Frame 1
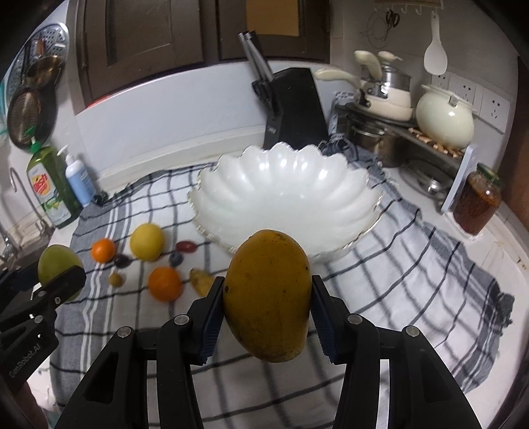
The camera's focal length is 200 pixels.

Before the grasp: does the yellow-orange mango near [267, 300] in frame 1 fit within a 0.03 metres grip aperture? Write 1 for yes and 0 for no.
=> 0
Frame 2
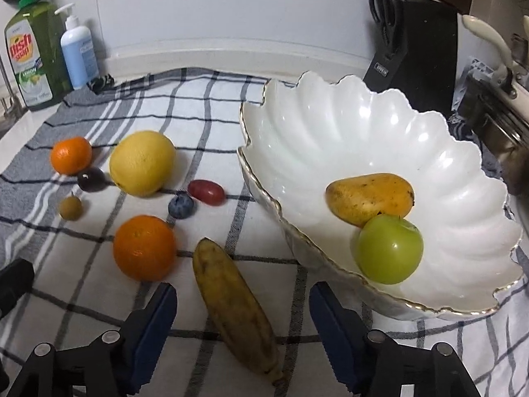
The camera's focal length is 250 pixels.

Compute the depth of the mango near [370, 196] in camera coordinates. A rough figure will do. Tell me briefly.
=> Approximately 0.17 metres.
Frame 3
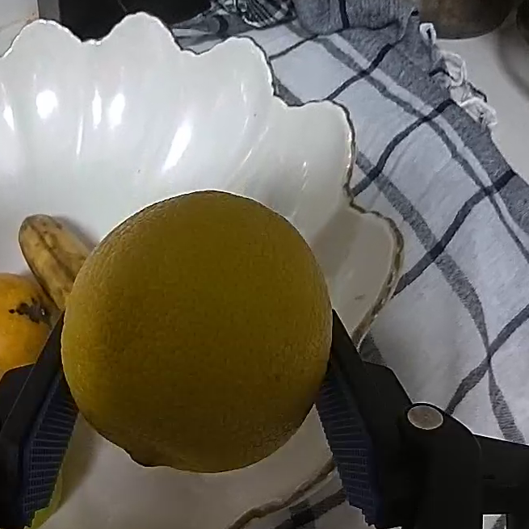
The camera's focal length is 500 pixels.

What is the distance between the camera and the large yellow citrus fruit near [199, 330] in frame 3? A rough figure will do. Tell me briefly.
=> 0.08 metres, roughly.
